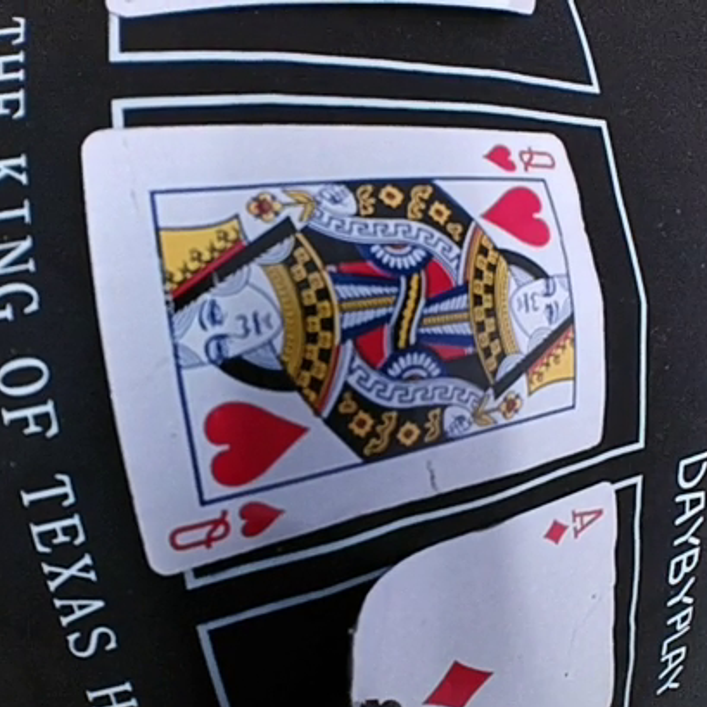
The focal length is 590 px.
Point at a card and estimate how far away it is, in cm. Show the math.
Pixel: (351, 315)
Endpoints: (319, 127), (383, 508)
Size in pixels = √((383 − 319)² + (508 − 127)²) = 386 px
Real size ≈ 6.0 cm
Distance = focal length × real size / size in pixels = 590 × 6.0 / 386 = 9.2 cm
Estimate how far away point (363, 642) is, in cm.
9.3
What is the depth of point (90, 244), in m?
0.070
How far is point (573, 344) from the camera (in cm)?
10.4
